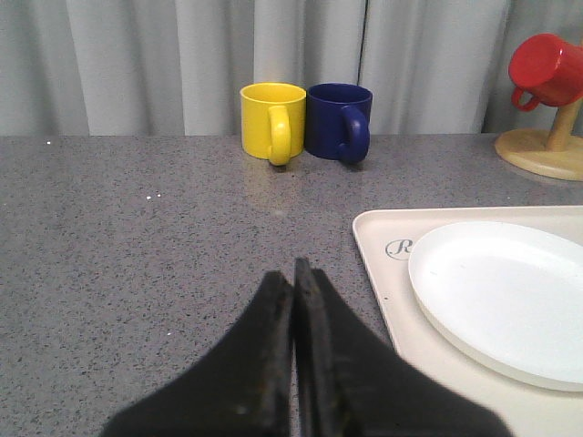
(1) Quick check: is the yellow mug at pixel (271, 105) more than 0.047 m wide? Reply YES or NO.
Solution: YES.
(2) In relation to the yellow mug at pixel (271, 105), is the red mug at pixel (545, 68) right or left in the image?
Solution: right
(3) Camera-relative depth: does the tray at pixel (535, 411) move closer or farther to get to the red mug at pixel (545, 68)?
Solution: farther
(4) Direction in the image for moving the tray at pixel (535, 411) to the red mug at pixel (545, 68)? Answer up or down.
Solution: up
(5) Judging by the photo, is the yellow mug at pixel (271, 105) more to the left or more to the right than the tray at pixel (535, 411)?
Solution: left
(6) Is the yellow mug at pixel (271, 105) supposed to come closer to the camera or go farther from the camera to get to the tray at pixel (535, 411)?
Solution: closer
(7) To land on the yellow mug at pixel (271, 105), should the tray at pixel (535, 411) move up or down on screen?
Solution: up
